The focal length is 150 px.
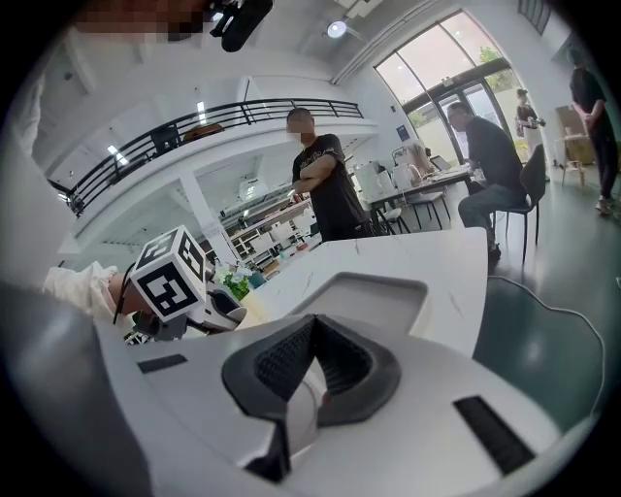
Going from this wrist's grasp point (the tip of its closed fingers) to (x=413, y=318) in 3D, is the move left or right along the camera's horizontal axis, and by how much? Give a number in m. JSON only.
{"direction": "right", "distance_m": 0.140}

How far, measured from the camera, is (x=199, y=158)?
175.8 cm

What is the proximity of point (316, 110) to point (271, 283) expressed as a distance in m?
4.445

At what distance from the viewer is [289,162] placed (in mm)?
4268

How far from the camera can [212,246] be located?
6.274 ft

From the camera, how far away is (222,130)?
7.053ft

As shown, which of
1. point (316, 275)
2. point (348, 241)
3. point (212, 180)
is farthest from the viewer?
point (212, 180)

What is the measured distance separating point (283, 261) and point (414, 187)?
2.300 m

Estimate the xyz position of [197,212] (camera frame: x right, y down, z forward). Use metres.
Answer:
(-1.725, -0.484, 1.802)

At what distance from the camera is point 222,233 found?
204.9 centimetres

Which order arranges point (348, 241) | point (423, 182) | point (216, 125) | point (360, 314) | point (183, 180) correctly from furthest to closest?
point (216, 125), point (183, 180), point (423, 182), point (348, 241), point (360, 314)

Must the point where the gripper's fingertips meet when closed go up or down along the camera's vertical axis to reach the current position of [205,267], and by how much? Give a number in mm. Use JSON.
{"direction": "up", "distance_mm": 22}

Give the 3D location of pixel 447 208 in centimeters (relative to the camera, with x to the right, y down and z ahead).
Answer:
(244.2, -67.4, 210.7)

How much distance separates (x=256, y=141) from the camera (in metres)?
2.184

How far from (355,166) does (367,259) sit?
5977mm

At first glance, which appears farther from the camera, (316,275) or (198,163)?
(198,163)

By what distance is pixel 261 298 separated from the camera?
51.4 centimetres

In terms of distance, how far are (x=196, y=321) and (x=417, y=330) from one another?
0.275m

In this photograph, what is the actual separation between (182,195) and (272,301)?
354.8cm

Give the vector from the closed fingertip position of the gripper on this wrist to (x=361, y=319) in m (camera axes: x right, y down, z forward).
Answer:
(0.081, 0.066, 0.106)

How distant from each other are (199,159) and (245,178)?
1.872 metres

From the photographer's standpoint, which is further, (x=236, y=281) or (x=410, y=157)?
(x=410, y=157)

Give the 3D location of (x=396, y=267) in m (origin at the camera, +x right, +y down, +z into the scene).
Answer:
(0.186, 0.051, 0.307)

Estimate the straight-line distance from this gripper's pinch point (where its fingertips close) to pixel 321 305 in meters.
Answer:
0.207

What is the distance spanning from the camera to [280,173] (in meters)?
4.732

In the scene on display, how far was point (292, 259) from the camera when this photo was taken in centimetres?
267.9

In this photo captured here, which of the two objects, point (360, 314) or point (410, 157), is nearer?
point (360, 314)
